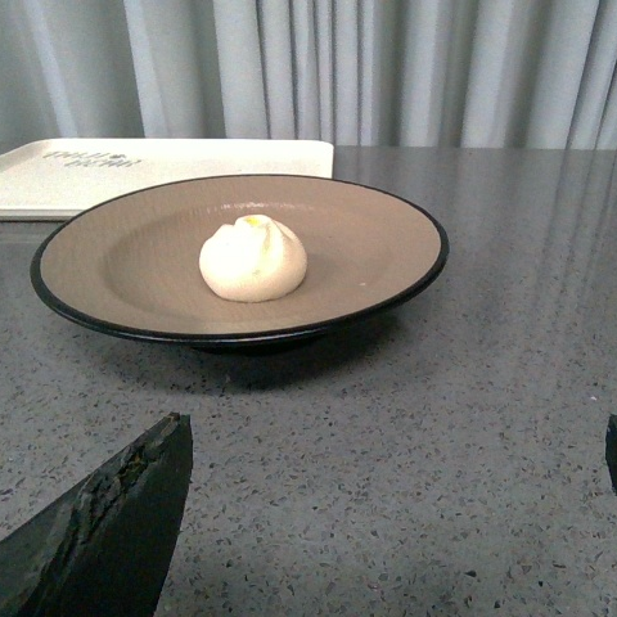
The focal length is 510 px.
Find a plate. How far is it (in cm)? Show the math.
Pixel: (117, 270)
Opposite edges: (32, 261), (445, 261)
Apparent size = 445 - 32 = 413 px
Physical size: about 20.5 cm
Distance from the camera = focal length * physical size / apparent size = 510 * 20.5 / 413 = 25.3 cm
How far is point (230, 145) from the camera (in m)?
0.66
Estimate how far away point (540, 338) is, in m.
0.29
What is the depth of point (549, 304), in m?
0.32
